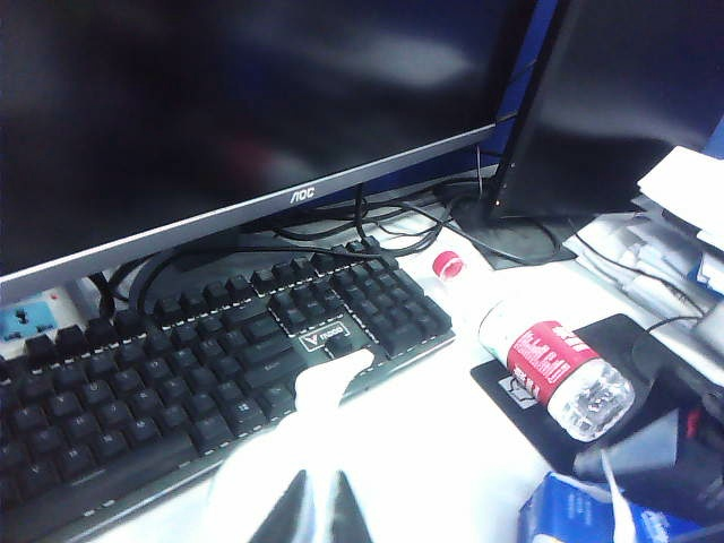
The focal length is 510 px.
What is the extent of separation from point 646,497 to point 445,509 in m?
0.129

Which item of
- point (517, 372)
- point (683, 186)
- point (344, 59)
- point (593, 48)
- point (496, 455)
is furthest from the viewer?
point (683, 186)

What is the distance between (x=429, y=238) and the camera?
2.045 feet

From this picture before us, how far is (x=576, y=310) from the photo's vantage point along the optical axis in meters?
0.587

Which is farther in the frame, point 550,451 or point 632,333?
point 632,333

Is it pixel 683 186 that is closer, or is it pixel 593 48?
pixel 593 48

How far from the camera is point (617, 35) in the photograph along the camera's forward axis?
0.534m

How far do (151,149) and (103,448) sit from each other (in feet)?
0.580

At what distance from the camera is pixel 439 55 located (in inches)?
17.36

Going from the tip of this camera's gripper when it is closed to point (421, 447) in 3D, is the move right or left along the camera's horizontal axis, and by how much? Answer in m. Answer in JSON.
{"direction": "right", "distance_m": 0.048}

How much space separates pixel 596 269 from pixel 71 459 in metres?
0.591

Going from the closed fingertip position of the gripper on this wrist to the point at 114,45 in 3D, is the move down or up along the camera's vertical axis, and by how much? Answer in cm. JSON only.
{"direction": "up", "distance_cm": 14.2}

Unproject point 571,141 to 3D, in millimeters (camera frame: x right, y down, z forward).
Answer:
(237, -155, 612)

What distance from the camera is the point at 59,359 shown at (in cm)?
34.9

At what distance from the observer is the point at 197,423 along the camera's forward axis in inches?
13.02

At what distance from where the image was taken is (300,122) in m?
0.354

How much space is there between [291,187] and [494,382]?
9.92 inches

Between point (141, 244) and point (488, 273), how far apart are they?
0.414 metres

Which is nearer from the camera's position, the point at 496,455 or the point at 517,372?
the point at 496,455

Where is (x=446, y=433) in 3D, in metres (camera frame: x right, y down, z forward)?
(0.060, 0.130, 0.414)

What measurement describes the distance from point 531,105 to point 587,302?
0.235 metres

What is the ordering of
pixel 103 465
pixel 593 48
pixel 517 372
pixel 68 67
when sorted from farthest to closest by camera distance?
pixel 593 48, pixel 517 372, pixel 103 465, pixel 68 67

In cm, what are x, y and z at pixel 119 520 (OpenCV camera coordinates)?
(-15.3, 15.1, 31.3)

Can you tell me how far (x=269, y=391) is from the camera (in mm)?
359

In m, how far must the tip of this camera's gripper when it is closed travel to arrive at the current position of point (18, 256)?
0.230

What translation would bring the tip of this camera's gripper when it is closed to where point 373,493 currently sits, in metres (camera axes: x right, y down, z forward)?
(0.011, 0.117, 0.265)

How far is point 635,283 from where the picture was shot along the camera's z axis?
61.3 cm
